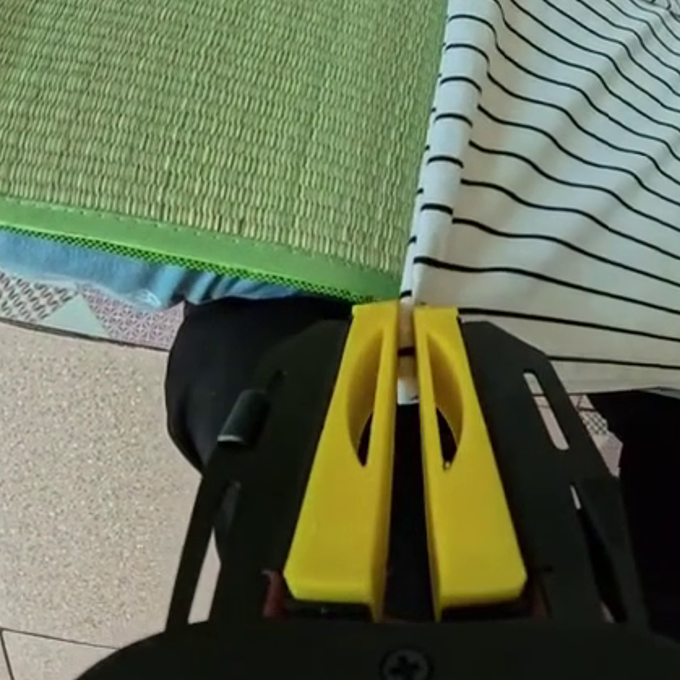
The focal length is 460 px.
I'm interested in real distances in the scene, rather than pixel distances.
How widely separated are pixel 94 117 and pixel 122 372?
2.813ft

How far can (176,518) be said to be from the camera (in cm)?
109.5

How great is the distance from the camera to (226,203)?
290mm

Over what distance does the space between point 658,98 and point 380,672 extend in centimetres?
62.7

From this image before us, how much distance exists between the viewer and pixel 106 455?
1.024m

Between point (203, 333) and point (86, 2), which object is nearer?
point (86, 2)

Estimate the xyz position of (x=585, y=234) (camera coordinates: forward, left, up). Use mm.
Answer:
(377, -226, 98)

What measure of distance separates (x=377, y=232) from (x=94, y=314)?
882 millimetres

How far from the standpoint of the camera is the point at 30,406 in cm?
95.4

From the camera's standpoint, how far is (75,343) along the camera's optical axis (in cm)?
97.2

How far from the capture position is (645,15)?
1.304 feet

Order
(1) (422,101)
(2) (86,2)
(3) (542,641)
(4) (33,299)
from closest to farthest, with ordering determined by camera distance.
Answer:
(3) (542,641) < (2) (86,2) < (1) (422,101) < (4) (33,299)

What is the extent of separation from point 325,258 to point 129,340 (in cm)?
85.2

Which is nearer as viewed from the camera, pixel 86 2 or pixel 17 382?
pixel 86 2

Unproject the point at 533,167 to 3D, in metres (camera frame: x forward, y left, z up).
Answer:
(0.353, -0.164, 0.149)

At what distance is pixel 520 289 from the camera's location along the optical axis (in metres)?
0.351

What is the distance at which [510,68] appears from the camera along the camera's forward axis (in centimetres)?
34.2

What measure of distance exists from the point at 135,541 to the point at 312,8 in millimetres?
1203

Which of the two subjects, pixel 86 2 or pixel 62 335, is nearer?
pixel 86 2

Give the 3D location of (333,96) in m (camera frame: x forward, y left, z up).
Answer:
(0.305, 0.009, 0.176)

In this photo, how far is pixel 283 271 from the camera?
0.980 ft

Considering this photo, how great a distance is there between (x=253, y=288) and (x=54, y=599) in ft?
4.077

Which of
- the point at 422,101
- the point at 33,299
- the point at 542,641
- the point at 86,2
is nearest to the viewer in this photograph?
the point at 542,641
